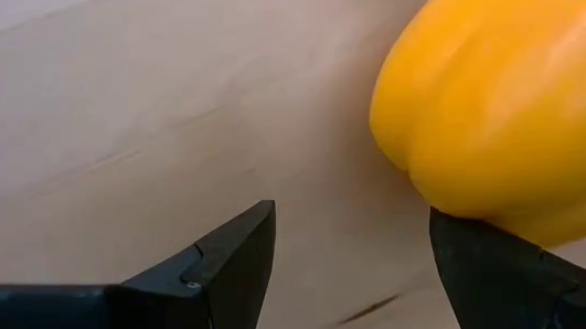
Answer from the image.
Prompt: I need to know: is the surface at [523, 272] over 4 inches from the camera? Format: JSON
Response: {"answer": false}

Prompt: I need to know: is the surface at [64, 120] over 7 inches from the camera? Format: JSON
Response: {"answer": false}

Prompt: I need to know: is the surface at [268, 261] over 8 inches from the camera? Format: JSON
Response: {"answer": false}

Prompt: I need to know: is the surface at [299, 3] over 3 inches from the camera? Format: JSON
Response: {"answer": true}

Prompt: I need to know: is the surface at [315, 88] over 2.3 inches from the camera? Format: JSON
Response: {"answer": true}

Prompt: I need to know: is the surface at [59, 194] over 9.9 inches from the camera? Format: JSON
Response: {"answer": false}

